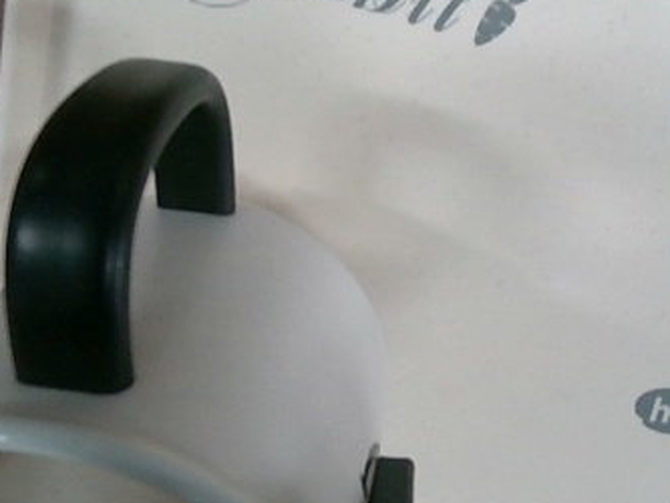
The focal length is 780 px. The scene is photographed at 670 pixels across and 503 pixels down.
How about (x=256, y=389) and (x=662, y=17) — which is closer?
(x=256, y=389)

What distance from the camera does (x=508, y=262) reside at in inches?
8.38

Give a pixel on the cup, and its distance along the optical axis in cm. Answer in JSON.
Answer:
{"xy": [121, 429], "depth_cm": 10.5}

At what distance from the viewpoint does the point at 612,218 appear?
0.672 ft

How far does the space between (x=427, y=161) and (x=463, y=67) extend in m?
0.026

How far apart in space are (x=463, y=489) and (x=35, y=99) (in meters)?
0.168

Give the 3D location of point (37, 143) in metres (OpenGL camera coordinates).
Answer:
(-0.040, 0.015, -0.109)

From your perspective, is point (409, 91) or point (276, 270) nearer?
point (276, 270)

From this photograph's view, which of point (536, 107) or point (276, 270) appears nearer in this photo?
point (276, 270)

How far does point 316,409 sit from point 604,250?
11.2 cm

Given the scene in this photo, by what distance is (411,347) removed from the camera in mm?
226

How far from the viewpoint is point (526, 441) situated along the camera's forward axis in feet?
0.775

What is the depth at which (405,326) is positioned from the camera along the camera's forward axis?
224 millimetres

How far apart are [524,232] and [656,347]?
5.5cm

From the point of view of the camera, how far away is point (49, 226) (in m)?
0.103

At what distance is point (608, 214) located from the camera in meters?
0.204

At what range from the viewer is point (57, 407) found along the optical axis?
0.107m

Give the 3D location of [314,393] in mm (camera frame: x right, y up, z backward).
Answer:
(-3, -24, -135)
